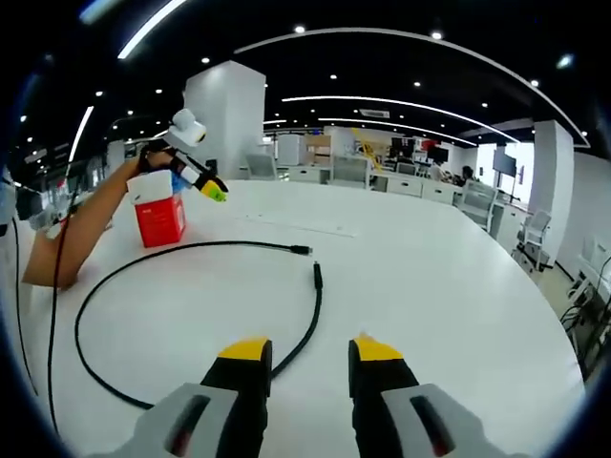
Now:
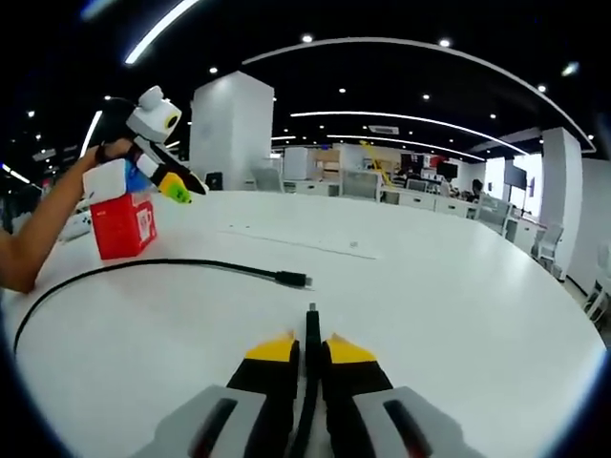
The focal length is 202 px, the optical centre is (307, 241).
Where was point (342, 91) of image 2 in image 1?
[333, 77]
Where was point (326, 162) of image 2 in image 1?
[318, 147]
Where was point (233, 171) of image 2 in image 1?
[227, 158]
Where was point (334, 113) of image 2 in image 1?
[325, 97]
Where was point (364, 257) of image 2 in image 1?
[346, 235]
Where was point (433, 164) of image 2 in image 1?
[425, 147]
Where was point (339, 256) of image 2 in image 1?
[329, 235]
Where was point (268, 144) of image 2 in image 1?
[261, 130]
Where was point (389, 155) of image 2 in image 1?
[379, 137]
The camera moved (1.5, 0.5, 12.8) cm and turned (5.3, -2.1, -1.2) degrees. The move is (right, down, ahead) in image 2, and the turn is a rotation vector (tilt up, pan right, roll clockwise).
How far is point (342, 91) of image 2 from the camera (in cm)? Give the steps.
In image 1: (333, 77)
Lens distortion: too large to triangulate
Depth by eye ≈ 322.9 cm
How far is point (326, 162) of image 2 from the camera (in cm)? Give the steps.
In image 1: (318, 147)
Lens distortion: too large to triangulate
Depth by eye ≈ 274.3 cm
